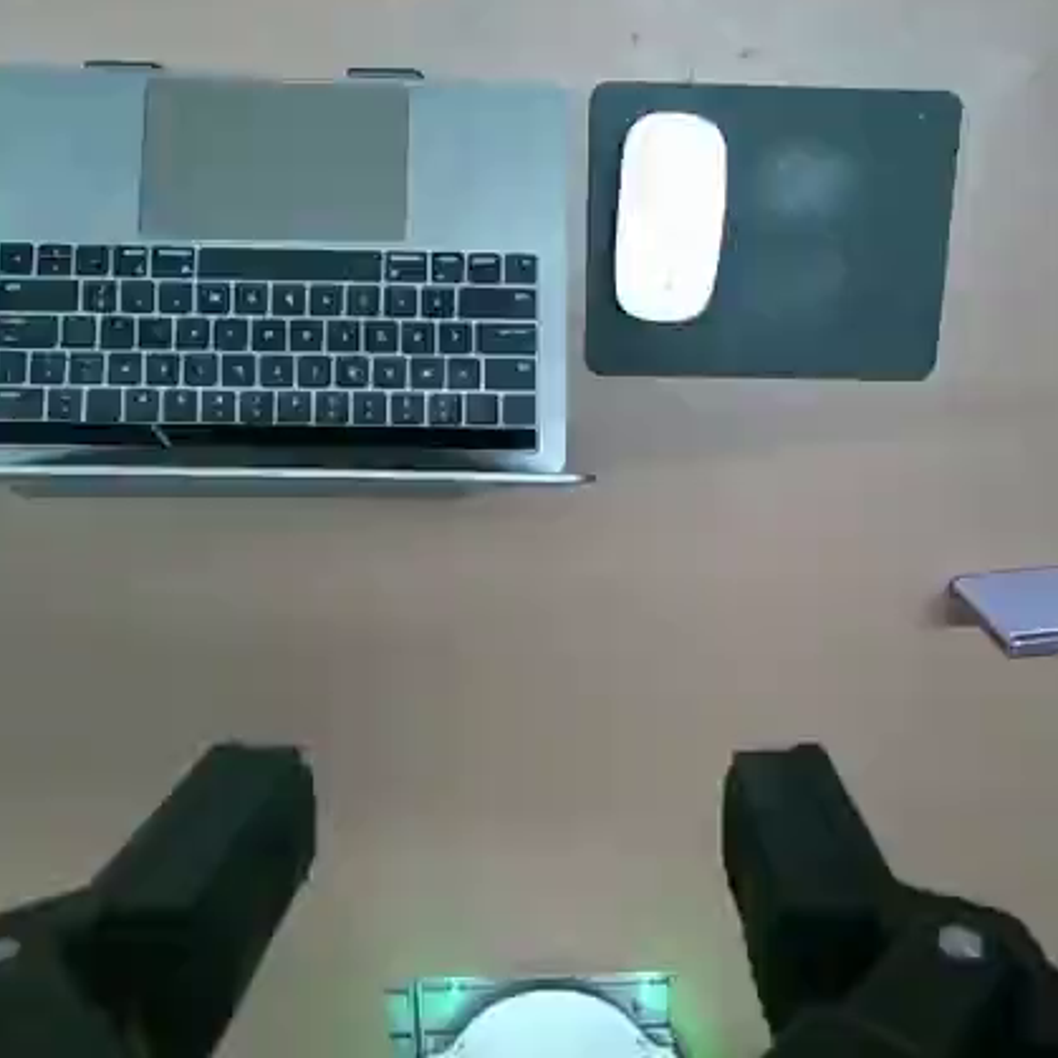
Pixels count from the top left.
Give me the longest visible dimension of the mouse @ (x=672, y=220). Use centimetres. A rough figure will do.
~11 centimetres
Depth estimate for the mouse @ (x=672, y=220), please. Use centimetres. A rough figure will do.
~53 centimetres
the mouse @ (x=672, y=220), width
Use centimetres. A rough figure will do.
~6 centimetres
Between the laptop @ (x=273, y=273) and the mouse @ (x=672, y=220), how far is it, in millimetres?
~212 millimetres
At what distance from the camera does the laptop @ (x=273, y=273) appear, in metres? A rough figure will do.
~0.50 metres
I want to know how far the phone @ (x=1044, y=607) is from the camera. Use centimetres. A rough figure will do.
~56 centimetres
